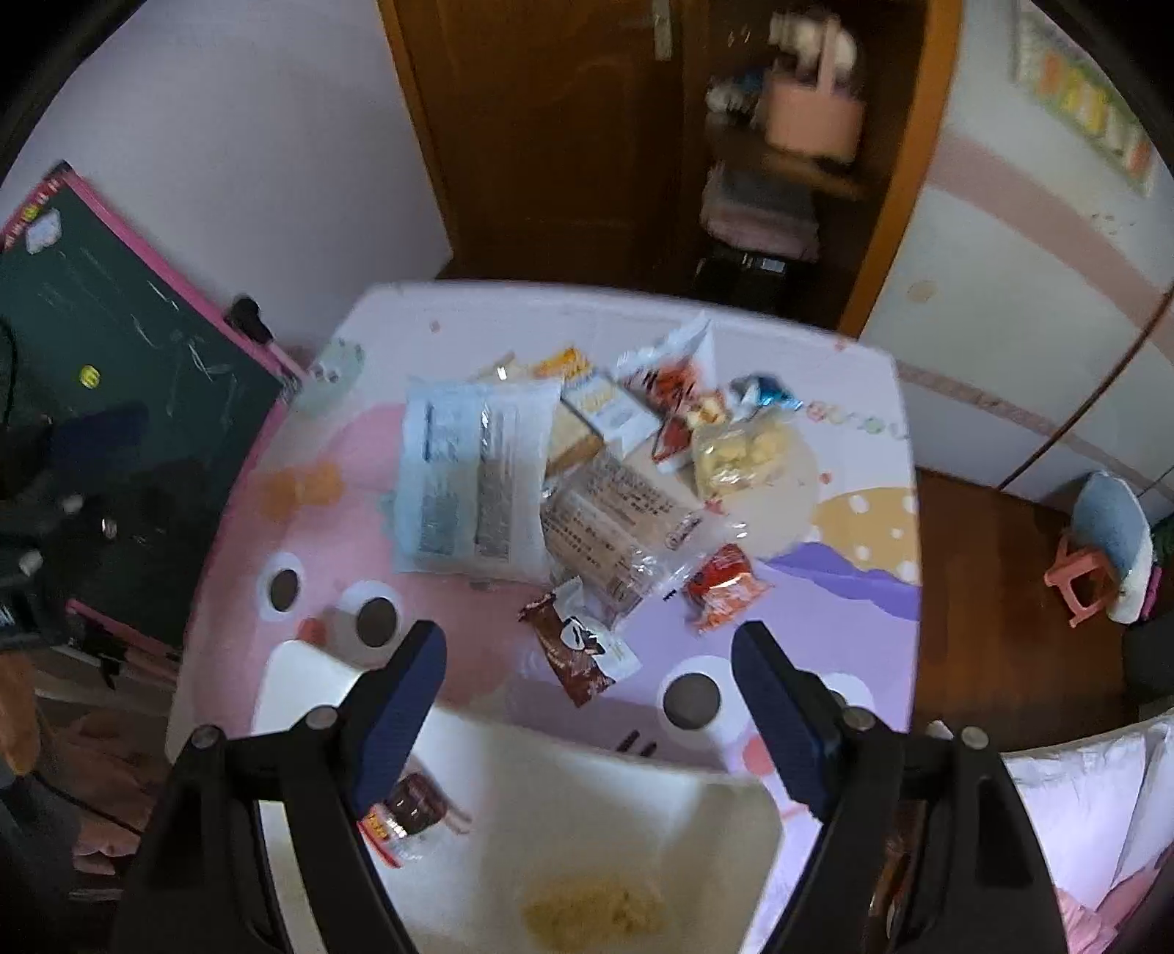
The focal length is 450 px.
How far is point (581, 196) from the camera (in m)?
1.188
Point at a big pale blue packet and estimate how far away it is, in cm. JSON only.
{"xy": [474, 481], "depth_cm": 30.0}
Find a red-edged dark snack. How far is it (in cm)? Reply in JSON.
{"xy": [408, 808], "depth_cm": 23.0}
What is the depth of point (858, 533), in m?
0.311
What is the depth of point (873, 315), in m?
0.684
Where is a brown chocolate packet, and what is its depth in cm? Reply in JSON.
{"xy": [580, 650], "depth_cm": 28.9}
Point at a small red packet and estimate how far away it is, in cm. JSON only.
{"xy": [726, 588], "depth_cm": 27.5}
